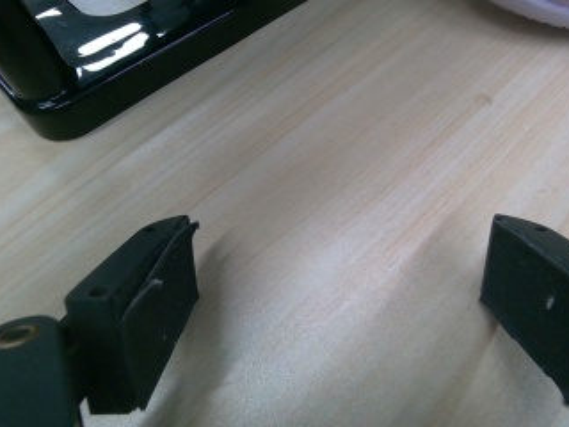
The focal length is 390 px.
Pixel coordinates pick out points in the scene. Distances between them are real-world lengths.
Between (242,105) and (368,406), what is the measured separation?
10.3 centimetres

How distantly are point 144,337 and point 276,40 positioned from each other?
4.99 inches

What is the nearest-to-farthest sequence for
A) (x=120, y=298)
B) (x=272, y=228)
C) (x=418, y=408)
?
(x=120, y=298)
(x=418, y=408)
(x=272, y=228)

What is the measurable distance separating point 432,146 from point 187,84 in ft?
0.296

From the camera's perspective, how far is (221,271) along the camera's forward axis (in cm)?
10.9

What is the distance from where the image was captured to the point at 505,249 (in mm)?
78

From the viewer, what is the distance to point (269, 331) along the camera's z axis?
10.0 centimetres

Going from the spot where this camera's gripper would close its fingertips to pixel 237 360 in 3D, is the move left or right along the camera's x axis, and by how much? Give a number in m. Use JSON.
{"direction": "left", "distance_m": 0.027}

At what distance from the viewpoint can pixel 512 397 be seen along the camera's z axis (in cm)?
9.1

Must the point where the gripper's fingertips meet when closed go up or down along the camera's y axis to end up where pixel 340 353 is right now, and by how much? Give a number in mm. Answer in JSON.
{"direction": "down", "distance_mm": 28}

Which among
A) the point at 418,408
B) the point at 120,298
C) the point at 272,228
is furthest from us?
the point at 272,228

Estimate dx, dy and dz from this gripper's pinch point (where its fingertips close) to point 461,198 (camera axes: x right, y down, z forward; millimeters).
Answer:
(40, -12, 5)

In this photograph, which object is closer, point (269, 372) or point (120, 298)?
point (120, 298)

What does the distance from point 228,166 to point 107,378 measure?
0.076 meters

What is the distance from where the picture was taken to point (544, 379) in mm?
92

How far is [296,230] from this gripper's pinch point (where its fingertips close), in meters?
0.012

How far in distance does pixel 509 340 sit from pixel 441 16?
13.2 centimetres

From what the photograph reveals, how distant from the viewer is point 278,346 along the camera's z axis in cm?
9.9

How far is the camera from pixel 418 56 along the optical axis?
5.84 inches

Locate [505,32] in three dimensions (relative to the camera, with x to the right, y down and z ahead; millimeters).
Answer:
(91, -74, 153)

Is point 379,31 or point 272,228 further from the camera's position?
point 379,31

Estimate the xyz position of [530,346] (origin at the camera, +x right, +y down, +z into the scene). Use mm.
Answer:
(49, 26, 73)

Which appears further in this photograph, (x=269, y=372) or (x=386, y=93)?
(x=386, y=93)

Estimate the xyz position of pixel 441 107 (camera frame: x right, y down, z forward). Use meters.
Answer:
(0.056, -0.038, 0.135)

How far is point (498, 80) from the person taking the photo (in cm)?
14.1

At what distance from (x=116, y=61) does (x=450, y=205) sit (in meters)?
0.119

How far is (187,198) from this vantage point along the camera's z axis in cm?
12.0
